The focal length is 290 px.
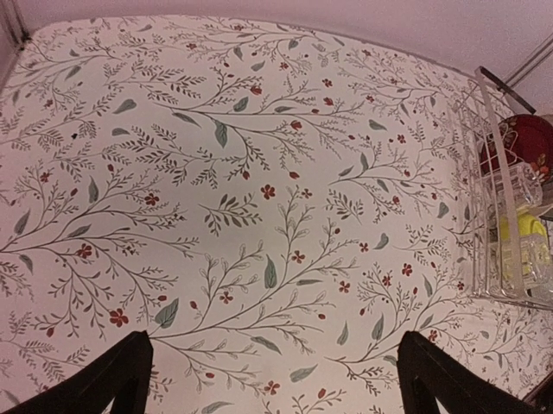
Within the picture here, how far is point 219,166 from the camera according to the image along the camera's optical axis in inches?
12.79

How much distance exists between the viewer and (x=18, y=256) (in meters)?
0.230

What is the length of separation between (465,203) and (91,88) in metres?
0.578

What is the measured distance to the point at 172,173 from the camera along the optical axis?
0.308 m

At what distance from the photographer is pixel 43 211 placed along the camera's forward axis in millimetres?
255

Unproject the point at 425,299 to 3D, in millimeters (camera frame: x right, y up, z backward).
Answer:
(193, -123, -327)

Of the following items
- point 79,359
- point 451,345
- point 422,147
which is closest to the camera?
point 79,359

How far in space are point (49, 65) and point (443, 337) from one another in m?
0.673

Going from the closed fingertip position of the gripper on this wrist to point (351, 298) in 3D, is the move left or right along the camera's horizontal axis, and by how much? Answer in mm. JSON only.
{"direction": "right", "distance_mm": 85}

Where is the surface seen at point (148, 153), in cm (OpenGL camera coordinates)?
(-14.2, 5.6, -31.0)

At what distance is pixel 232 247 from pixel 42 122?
29.4 cm

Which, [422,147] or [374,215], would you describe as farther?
[422,147]

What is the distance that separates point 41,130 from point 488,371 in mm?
705

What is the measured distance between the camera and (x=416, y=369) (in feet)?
0.258

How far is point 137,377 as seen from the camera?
81 mm

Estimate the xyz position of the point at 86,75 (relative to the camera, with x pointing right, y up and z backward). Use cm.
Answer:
(-25.9, 17.7, -32.6)

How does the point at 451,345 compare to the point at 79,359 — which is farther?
the point at 451,345

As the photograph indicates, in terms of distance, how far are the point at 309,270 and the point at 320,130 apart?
0.184 metres

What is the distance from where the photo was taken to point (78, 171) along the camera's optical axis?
0.281 m

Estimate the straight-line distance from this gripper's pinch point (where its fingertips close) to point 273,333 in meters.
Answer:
0.196

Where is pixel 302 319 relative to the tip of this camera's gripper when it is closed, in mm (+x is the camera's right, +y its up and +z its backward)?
(30, -68, -192)

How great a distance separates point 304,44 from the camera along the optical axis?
1.455 ft

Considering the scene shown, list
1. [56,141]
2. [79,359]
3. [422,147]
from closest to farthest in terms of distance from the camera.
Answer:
[79,359], [56,141], [422,147]

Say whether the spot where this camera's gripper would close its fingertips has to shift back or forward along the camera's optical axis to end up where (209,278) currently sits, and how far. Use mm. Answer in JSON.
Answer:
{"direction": "forward", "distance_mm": 185}

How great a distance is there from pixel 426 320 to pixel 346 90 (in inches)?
13.66

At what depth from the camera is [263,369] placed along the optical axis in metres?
0.257

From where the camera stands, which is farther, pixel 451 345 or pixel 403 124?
pixel 403 124
